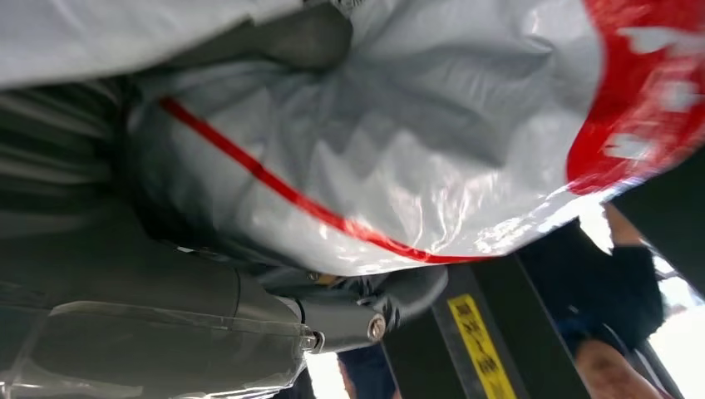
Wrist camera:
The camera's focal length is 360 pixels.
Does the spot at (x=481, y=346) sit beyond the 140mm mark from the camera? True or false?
True.
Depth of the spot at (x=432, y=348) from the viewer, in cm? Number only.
30.7
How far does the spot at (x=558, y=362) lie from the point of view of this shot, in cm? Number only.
29.2
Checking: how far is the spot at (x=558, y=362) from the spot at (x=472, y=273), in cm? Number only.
9.6
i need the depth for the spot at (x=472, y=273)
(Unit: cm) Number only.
32.3
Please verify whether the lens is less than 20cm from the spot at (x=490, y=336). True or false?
False.
